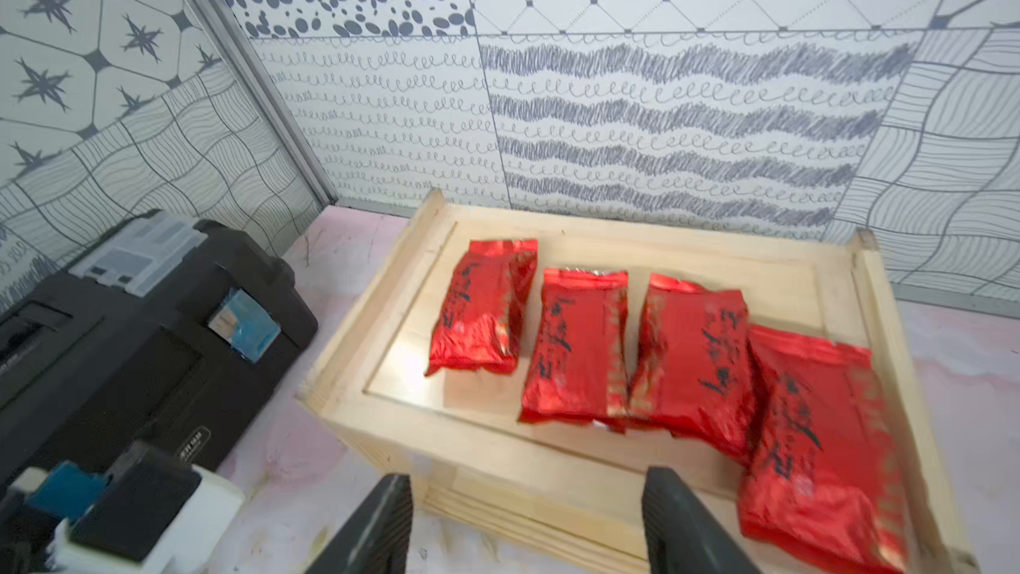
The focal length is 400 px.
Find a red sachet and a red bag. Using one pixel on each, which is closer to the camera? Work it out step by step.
Red sachet: pixel (482, 310), depth ≈ 23.4 cm
Red bag: pixel (574, 385), depth ≈ 20.5 cm
Depths: 20.5 < 23.4
Closer to the camera: red bag
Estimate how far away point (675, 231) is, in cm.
28.9
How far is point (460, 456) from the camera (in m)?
0.212
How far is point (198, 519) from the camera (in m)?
0.162
